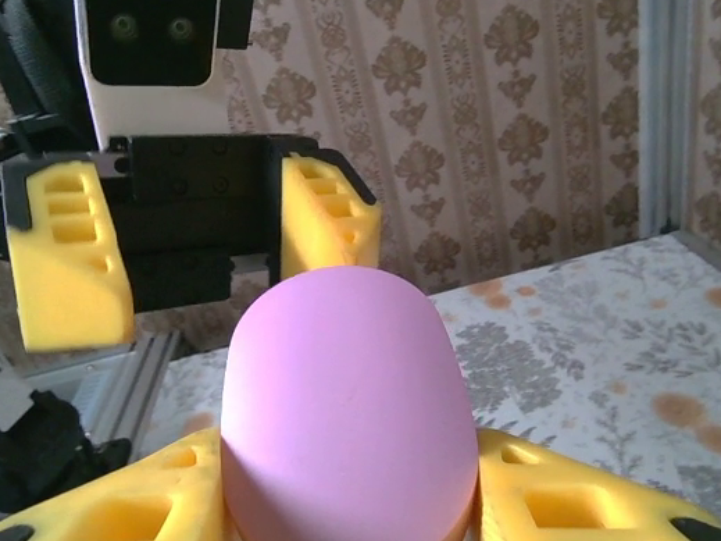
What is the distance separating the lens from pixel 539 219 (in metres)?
0.789

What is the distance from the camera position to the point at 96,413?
695 millimetres

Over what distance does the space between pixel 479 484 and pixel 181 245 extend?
15.6cm

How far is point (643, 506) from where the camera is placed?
6.7 centimetres

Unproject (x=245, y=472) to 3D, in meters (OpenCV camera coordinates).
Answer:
(-0.017, 0.029, 0.079)

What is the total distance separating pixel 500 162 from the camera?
0.742 meters

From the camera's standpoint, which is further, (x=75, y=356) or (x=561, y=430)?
(x=75, y=356)

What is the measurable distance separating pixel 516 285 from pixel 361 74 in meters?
0.336

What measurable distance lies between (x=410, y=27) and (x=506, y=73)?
5.38 inches

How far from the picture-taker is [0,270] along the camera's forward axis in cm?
75.1

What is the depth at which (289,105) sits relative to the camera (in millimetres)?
681

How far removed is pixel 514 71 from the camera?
684 millimetres

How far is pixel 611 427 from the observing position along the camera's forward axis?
0.498 m

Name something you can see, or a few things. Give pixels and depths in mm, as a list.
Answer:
- case (346, 429): 81 mm

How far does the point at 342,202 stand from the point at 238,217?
1.99 inches

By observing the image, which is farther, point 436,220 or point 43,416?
point 436,220

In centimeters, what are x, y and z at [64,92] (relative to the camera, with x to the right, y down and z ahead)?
(-12.9, -7.8, 22.9)

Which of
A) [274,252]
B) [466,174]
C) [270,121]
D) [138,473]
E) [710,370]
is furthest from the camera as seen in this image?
[466,174]
